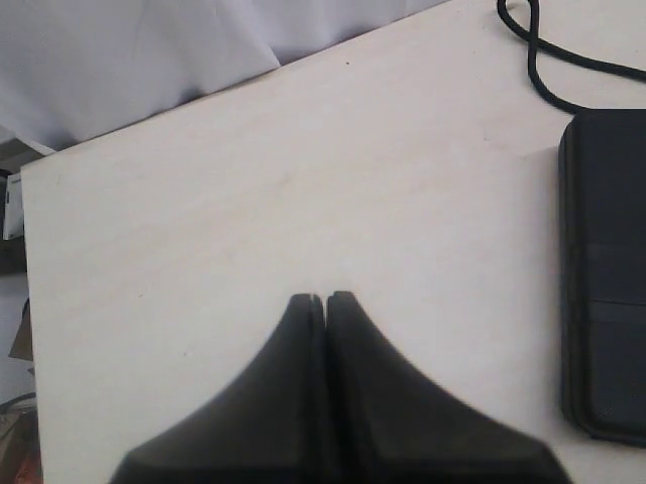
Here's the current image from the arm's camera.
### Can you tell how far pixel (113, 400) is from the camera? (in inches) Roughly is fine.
15 inches

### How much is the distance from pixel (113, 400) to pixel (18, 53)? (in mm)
272 millimeters

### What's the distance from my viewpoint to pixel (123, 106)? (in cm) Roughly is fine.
46 centimeters

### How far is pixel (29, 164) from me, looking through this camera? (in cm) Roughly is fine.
50 centimeters

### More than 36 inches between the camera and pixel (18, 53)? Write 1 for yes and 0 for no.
0

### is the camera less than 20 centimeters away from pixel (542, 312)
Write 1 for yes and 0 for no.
0

